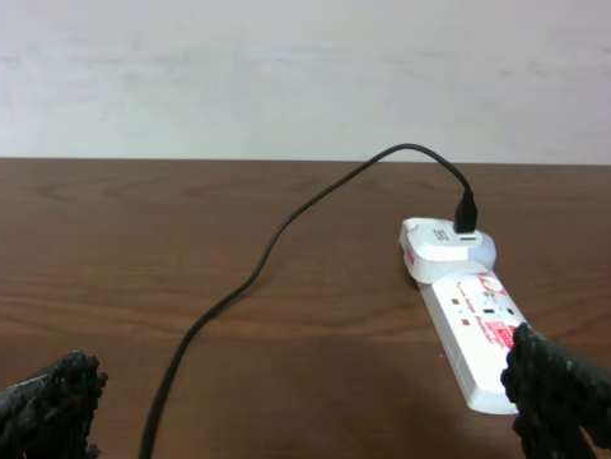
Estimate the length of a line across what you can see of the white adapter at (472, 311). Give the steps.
Actual span ≈ 6.5 cm
Edge pixels: (435, 327), (508, 296)
Span in the image = √((508 − 435)² + (327 − 296)²) = 79 px
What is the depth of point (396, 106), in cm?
57.4
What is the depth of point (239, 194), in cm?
52.4
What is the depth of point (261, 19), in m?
0.519
